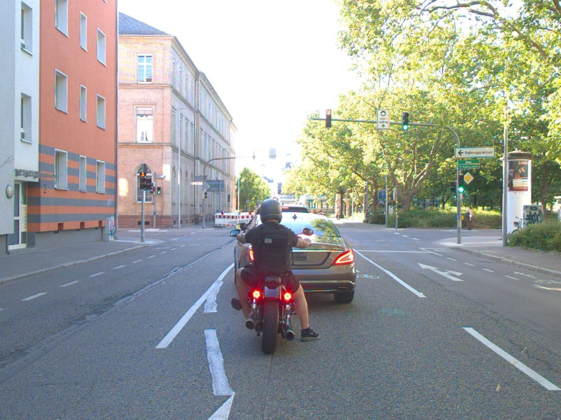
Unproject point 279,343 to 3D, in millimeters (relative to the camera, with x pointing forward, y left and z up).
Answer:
(6693, 10, -1317)

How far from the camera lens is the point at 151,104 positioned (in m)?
48.4

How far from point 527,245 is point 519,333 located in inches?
684

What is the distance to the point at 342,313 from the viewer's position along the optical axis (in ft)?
31.0

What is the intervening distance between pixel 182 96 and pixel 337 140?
21.5 meters

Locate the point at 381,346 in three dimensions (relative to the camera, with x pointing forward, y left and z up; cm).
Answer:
(730, -115, -147)

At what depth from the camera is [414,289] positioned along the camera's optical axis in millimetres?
12505

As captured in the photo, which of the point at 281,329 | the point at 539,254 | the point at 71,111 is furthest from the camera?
the point at 71,111

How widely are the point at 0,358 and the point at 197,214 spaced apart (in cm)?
5404

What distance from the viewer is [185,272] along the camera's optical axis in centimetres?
1606

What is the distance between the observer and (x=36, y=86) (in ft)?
71.7

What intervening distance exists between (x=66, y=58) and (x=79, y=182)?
4.64 meters

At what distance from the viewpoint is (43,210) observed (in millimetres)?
22275

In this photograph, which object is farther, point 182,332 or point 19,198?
point 19,198

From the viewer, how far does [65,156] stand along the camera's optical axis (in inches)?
975

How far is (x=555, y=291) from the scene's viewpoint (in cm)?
1276

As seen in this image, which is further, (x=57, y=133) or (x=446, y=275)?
(x=57, y=133)

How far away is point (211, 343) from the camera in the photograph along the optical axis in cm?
735

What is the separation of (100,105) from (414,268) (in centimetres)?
1813

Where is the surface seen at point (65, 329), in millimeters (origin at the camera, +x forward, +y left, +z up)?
(8726, 2846, -1511)

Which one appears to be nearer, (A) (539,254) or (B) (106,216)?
(A) (539,254)

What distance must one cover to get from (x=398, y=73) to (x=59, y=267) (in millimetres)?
13405

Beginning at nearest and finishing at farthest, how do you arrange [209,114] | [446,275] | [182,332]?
[182,332] → [446,275] → [209,114]
